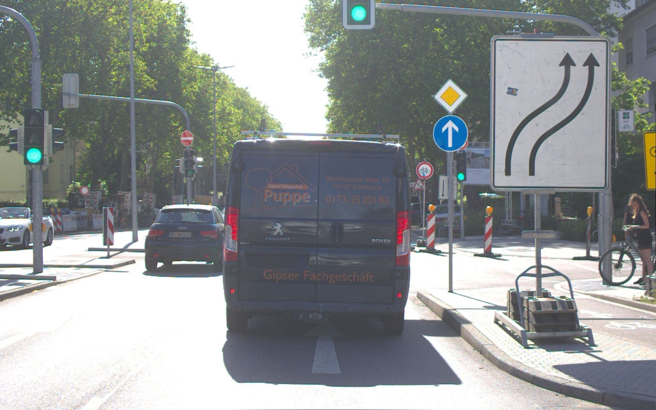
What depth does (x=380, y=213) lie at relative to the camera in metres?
12.2

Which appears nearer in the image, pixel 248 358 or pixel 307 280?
pixel 248 358

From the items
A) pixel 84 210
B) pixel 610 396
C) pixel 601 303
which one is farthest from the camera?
pixel 84 210

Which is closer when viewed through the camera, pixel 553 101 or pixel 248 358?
pixel 248 358

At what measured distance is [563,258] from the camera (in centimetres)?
3385

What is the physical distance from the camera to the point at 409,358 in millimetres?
11467

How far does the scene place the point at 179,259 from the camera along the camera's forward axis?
24289 mm

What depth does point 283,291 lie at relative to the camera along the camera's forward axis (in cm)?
1223

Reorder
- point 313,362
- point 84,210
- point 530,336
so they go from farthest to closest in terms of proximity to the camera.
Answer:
point 84,210 → point 530,336 → point 313,362

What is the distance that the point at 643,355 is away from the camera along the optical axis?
35.1 ft

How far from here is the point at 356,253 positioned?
12.2 metres

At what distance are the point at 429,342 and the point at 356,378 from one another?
3124 mm

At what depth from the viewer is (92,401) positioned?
28.4 feet

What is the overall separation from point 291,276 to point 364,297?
792mm

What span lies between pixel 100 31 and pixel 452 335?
5930 centimetres

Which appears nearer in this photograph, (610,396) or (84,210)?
(610,396)

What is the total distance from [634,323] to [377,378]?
610 cm

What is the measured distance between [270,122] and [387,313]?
2.40 m

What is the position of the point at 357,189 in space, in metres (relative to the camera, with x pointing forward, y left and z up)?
(12.20, -0.33, 0.12)

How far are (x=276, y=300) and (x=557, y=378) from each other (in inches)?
142

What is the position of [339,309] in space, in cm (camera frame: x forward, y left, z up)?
(1221, -14, -112)

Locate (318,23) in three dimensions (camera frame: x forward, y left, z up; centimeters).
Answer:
(6488, 40, 978)

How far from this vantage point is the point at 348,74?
63.6 m
